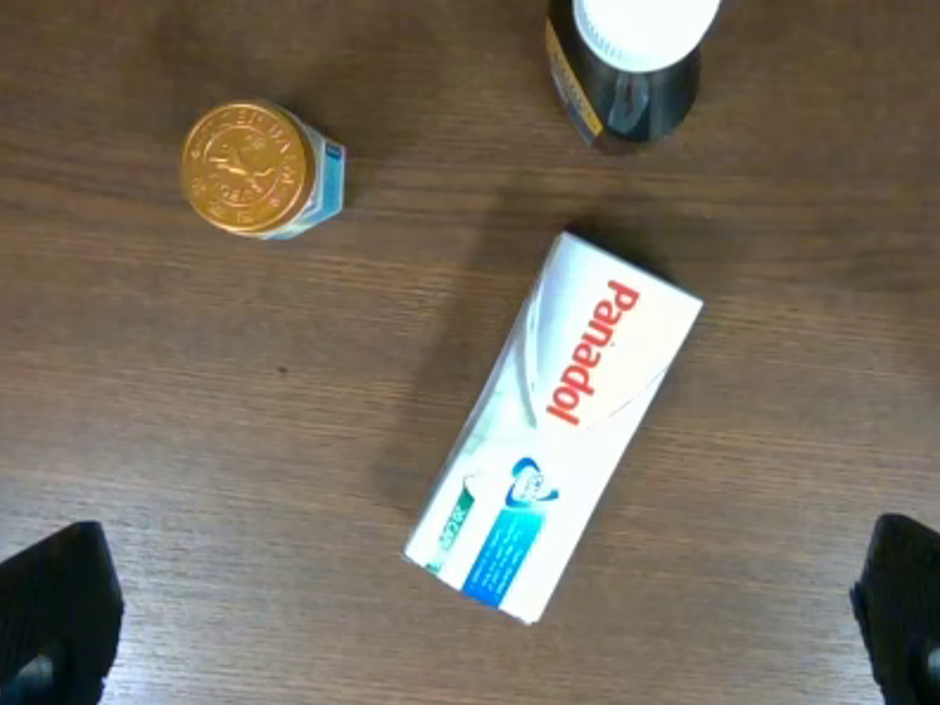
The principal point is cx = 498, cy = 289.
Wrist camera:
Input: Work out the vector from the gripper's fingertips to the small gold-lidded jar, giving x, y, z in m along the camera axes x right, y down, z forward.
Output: [-0.067, -0.069, 0.131]
